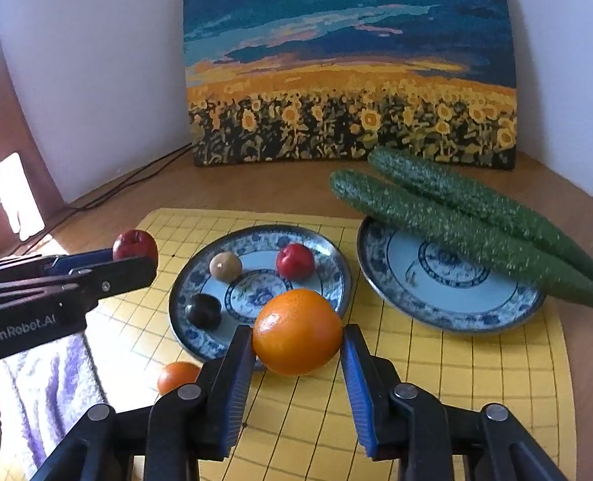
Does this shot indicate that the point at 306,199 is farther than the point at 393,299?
Yes

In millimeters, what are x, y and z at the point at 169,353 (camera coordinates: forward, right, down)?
(214, -99, 88)

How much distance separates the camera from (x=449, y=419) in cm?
6.4

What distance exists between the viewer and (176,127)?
507 mm

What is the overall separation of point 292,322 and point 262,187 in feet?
1.00

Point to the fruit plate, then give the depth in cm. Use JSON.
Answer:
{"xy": [329, 263], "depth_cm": 25.3}

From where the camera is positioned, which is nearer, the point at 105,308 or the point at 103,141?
the point at 105,308

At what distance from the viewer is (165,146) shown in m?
0.52

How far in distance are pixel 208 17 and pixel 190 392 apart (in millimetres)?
494

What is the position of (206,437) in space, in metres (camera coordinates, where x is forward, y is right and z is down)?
(0.063, -0.023, 0.049)

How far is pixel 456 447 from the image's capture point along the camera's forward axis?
0.06 m

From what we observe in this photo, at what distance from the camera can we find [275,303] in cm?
11.4

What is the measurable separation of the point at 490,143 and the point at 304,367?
1.341ft

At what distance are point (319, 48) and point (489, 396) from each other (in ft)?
1.41

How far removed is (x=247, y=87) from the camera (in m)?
0.40

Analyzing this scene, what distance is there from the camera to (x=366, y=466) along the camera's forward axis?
0.14 m

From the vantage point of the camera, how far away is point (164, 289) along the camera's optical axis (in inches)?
10.59

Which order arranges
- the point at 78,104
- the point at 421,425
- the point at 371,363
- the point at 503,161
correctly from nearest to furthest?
the point at 421,425 → the point at 371,363 → the point at 503,161 → the point at 78,104
